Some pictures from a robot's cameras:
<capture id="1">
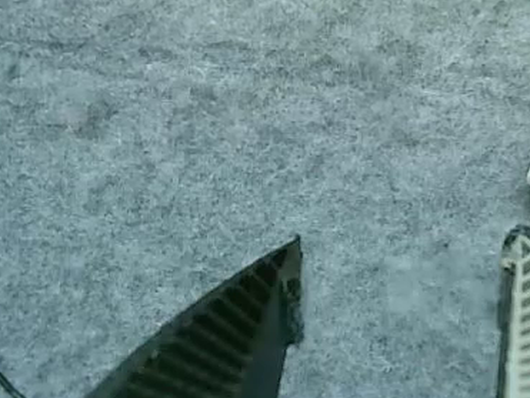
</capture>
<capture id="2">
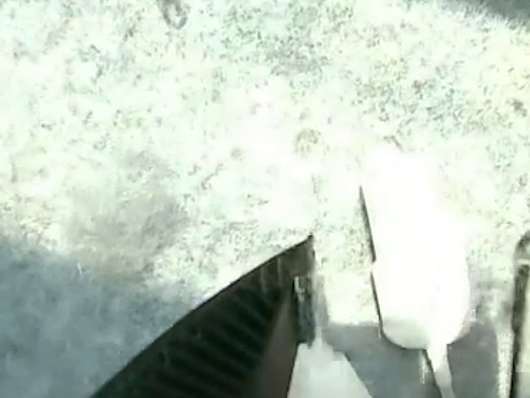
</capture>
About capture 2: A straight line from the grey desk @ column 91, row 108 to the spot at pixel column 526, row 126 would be 11 cm long.
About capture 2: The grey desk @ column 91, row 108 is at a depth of 16 cm.
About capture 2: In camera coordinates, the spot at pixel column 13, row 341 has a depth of 17 cm.
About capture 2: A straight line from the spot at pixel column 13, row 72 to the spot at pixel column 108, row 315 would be 6 cm long.
